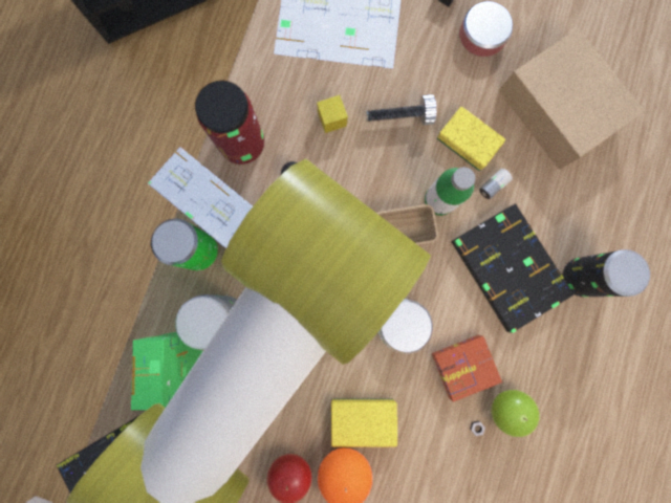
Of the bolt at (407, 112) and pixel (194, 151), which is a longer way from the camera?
Looks like pixel (194, 151).
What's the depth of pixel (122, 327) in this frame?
Roughly 1.6 metres from the viewpoint.
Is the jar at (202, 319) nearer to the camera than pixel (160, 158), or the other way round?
Closer: the jar at (202, 319)
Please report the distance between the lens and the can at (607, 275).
About 0.6 metres from the camera.
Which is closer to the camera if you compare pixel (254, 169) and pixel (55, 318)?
Pixel (254, 169) is nearer.
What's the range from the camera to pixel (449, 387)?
Depth: 0.7 metres.
